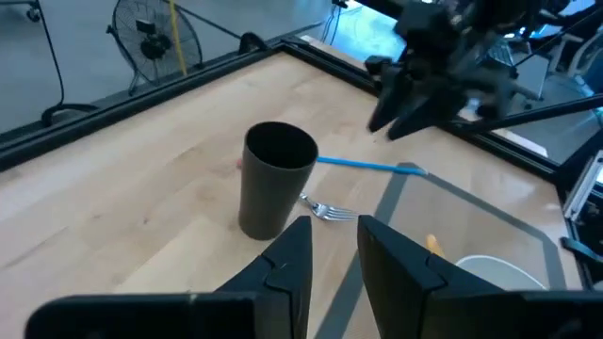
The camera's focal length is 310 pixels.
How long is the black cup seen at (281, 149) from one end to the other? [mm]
Around 141 millimetres, longest side.

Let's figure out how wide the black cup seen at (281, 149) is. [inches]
The black cup seen at (281, 149): about 2.5 inches.

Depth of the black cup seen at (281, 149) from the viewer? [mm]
Roughly 345 millimetres.

